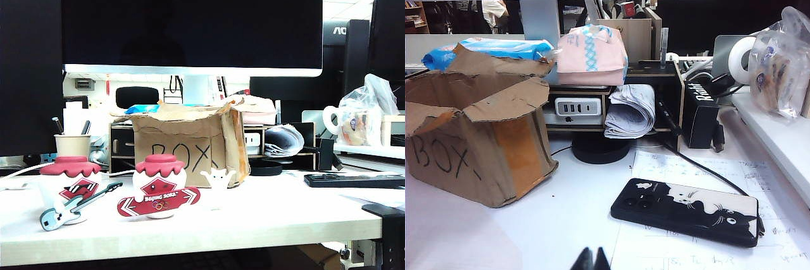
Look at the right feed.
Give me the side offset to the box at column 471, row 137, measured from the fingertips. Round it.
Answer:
0.17m left
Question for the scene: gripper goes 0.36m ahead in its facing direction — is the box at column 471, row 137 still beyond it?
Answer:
Nope
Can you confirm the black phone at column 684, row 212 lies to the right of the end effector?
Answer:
Yep
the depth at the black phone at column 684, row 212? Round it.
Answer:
0.36m
